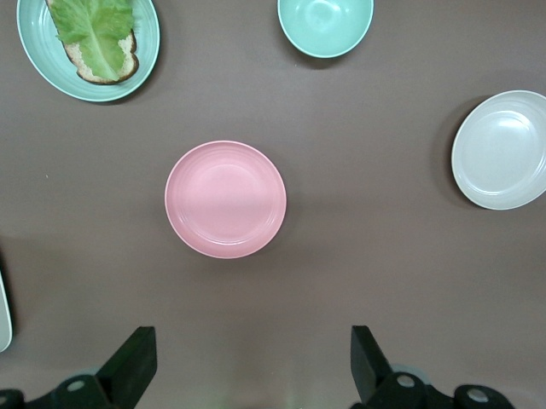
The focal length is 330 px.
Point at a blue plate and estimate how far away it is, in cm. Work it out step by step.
Position in the image: (325, 29)
Edge pixels: (283, 28), (368, 28)
Apparent size = 368 − 283 = 85 px
Physical size ≈ 12.0 cm
Distance from the camera = focal length × physical size / apparent size = 330 × 12.0 / 85 = 46.6 cm
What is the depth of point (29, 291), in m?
0.591
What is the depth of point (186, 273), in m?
0.595
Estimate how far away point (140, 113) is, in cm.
53.0
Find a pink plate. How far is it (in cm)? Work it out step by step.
Position in the image: (224, 191)
Edge pixels: (165, 199), (285, 199)
Apparent size = 285 − 165 = 120 px
Physical size ≈ 19.7 cm
Distance from the camera = focal length × physical size / apparent size = 330 × 19.7 / 120 = 54.2 cm
